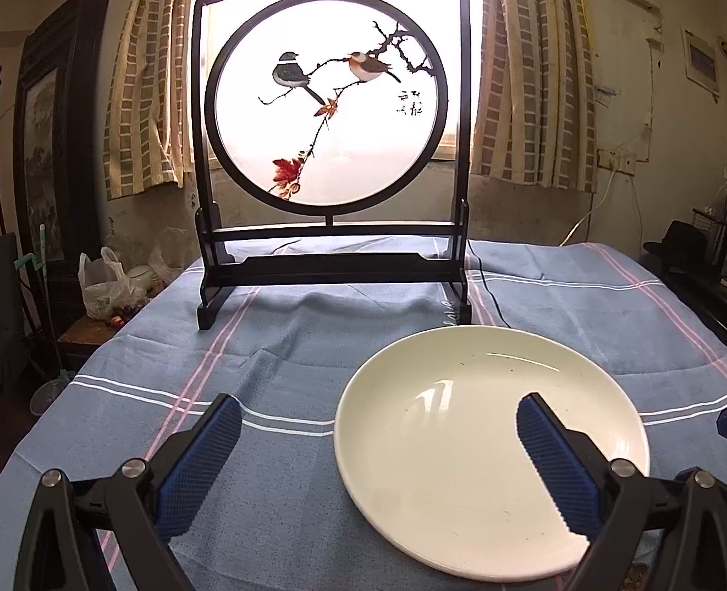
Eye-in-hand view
- larger camera distance point [192, 473] or point [537, 86]: Point [537, 86]
- larger camera distance point [281, 301] or point [229, 341]: Point [281, 301]
- larger camera distance point [369, 11] or point [453, 540]: Point [369, 11]
- point [369, 11] → point [281, 301] length: 40 cm
- camera range to point [393, 399]: 28 cm
- point-to-point distance point [537, 86]–point [453, 540]: 104 cm
